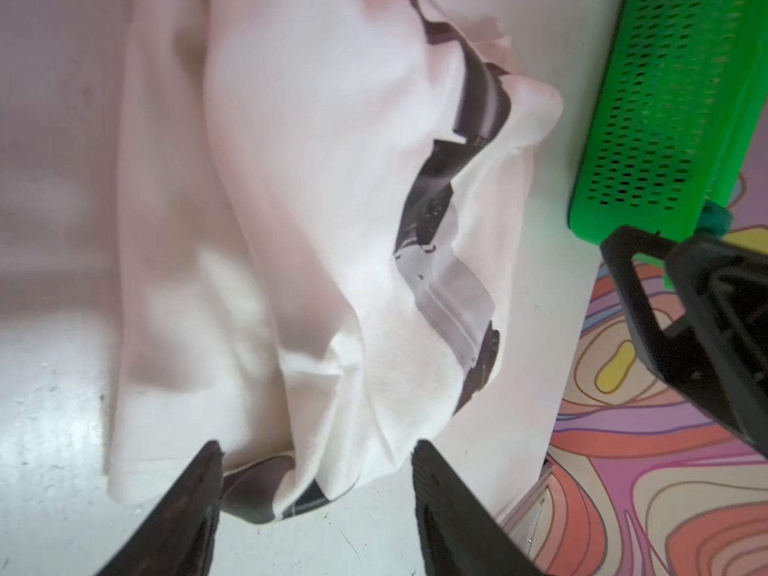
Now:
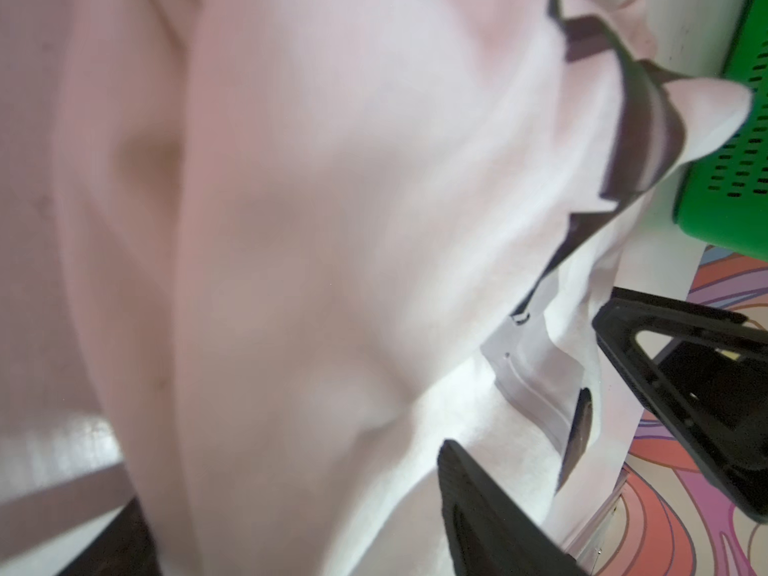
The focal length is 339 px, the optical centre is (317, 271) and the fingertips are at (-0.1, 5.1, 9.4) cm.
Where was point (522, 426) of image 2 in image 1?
[435, 342]
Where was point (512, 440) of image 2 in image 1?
[425, 350]
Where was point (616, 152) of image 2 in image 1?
[462, 104]
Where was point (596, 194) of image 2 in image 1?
[451, 129]
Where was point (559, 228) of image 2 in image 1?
[428, 148]
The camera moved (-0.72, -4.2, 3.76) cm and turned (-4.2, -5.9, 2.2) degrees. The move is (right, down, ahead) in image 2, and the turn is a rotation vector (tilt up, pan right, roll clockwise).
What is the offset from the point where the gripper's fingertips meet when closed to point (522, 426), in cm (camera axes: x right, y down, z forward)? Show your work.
In image 1: (435, 342)
Lens distortion: small
Corrected for the turn = (435, 342) rotated by (4.2, 5.9, -2.2) degrees = (476, 313)
Shift in y = 313 - 426 = -113 px
Pixels from centre = 313 - 271 = 42 px
Depth = (focal length * move down - pixels from centre * move ahead) / shift = (339 * (-4.2) - 42 * 3.76) / (-113) = (-1423.8 - 157.92) / (-113) = -1581.72 / (-113) = 14.0 cm
Right of the camera ~ 8.5 cm
Down from the camera ~ 6.0 cm
From the fingertips = (right, down, depth) - fingertips = (8.5, 6.0, 14.0) - (-0.1, 5.1, 9.4) = (8.6, 0.9, 4.6) cm
Between the fingers? no
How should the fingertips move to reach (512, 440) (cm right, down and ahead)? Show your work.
In image 1: (425, 350)
Lens distortion: small
Corrected for the turn = (425, 350) rotated by (4.2, 5.9, -2.2) degrees = (466, 322)
Shift in y = 322 - 440 = -118 px
Pixels from centre = 322 - 271 = 51 px
Depth = (focal length * move down - pixels from centre * move ahead) / shift = (339 * (-4.2) - 51 * 3.76) / (-118) = (-1423.8 - 191.76) / (-118) = -1615.56 / (-118) = 13.7 cm
Right of the camera ~ 7.9 cm
Down from the camera ~ 6.4 cm
From the fingertips = (right, down, depth) - fingertips = (7.9, 6.4, 13.7) - (-0.1, 5.1, 9.4) = (8.0, 1.3, 4.3) cm
Between the fingers? no
